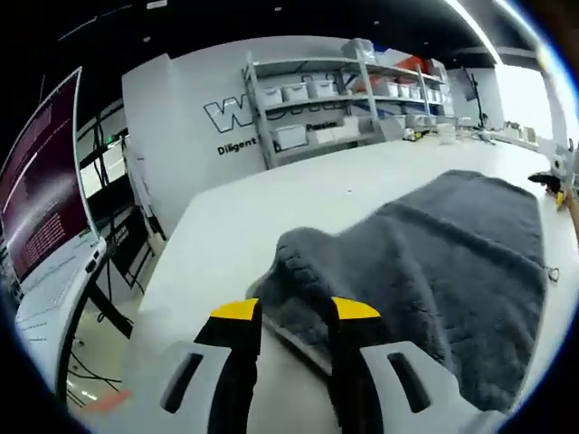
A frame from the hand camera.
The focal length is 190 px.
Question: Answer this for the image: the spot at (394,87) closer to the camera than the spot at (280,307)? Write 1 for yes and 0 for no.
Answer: 0

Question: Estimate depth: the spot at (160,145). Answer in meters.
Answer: 1.90

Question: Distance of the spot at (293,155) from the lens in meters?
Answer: 2.51

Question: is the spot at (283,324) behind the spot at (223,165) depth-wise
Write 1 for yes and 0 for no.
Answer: 0

